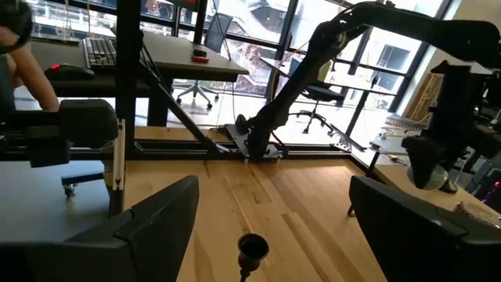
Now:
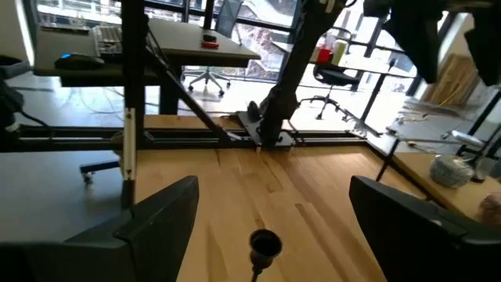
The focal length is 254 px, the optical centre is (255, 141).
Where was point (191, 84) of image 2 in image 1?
[179, 97]
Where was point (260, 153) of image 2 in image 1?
[248, 165]
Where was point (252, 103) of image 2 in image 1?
[240, 116]
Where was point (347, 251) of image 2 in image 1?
[331, 259]
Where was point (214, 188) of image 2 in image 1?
[202, 198]
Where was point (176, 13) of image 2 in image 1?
[165, 27]
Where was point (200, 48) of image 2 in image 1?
[190, 62]
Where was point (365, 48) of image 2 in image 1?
[348, 65]
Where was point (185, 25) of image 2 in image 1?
[177, 40]
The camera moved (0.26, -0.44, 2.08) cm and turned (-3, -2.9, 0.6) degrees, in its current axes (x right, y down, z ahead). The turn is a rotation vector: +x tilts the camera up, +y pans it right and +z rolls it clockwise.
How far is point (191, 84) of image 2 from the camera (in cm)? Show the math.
Same point in image 1: (179, 97)
Lens distortion: small
Without the rotation = (179, 97) rotated by (3, 2.9, -0.6) degrees = (192, 85)
Parallax in x = 192 - 191 = 1 px, too small to triangulate
Depth ≈ 342.1 cm
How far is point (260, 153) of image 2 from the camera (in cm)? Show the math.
Same point in image 1: (248, 165)
Lens distortion: small
Without the rotation = (248, 165) rotated by (3, 2.9, -0.6) degrees = (261, 152)
Parallax in x = 261 - 260 = 1 px, too small to triangulate
Depth ≈ 69.8 cm
